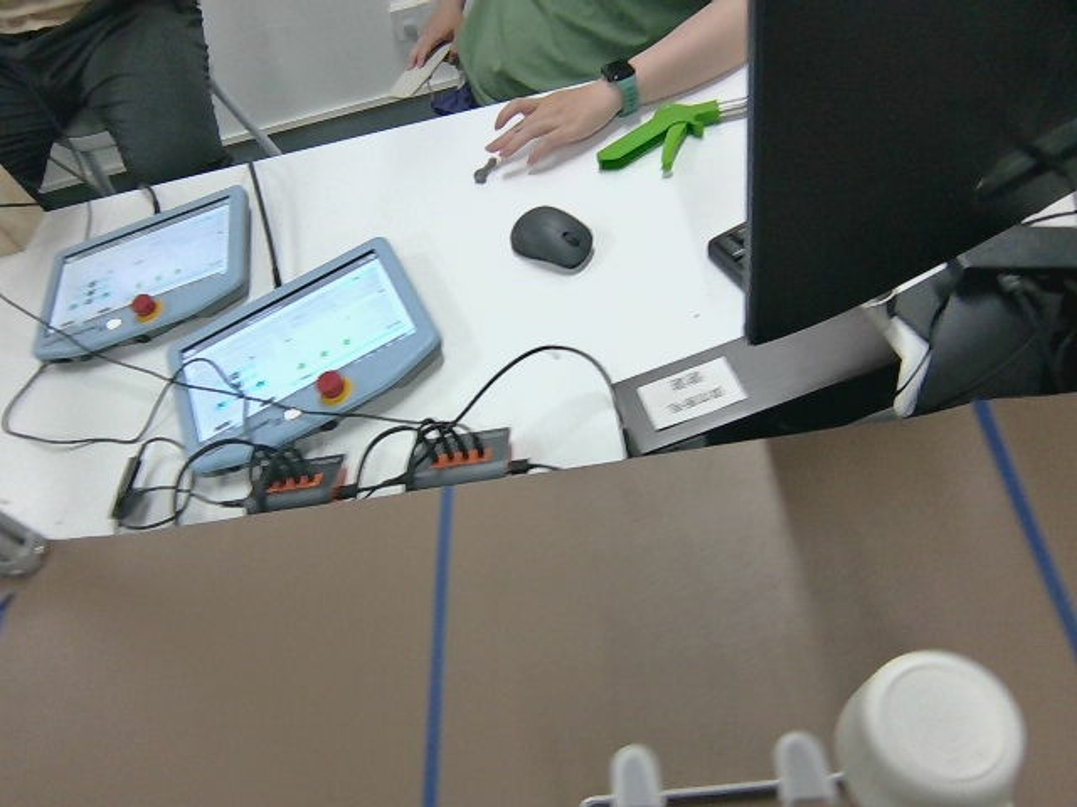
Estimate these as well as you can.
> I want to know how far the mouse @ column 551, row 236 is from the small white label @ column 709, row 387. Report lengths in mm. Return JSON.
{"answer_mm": 309}
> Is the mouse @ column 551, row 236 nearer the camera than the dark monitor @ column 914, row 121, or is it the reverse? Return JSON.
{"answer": "dark monitor"}
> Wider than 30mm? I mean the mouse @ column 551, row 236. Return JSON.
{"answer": true}
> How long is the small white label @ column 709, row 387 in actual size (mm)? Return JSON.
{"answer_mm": 81}
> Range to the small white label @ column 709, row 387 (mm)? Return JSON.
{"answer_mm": 656}
